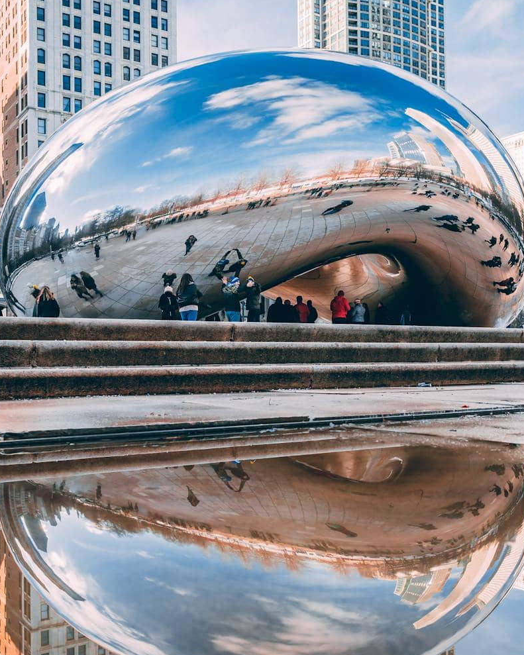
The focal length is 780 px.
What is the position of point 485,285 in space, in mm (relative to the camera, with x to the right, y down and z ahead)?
(3857, -731, 13377)

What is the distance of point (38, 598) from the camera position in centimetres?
171

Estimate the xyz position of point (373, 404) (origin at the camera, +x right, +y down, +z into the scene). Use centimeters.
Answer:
(83, 57, 581)

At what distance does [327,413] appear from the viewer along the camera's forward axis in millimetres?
5062

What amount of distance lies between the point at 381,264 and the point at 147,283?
4340 millimetres

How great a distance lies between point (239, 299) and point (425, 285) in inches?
137

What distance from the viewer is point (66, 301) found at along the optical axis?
11856 mm

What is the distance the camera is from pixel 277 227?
37.6ft

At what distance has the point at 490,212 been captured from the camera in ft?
41.3

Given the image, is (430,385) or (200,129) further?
(200,129)

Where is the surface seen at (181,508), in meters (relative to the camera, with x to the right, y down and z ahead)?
(-0.25, 0.57, 2.49)

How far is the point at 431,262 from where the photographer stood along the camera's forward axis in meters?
12.9

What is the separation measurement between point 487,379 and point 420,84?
220 inches

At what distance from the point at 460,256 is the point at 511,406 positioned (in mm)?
7389

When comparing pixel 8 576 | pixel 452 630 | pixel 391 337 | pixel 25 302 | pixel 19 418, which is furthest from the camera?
pixel 25 302

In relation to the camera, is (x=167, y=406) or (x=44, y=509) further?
(x=167, y=406)

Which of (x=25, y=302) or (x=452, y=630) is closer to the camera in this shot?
(x=452, y=630)

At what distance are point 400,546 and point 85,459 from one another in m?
1.85

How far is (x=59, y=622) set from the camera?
1.60 m

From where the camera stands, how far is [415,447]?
148 inches

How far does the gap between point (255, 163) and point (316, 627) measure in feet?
33.2

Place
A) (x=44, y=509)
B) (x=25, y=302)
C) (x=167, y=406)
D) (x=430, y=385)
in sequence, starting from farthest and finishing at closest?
(x=25, y=302)
(x=430, y=385)
(x=167, y=406)
(x=44, y=509)

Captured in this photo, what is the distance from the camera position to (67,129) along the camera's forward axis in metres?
12.2
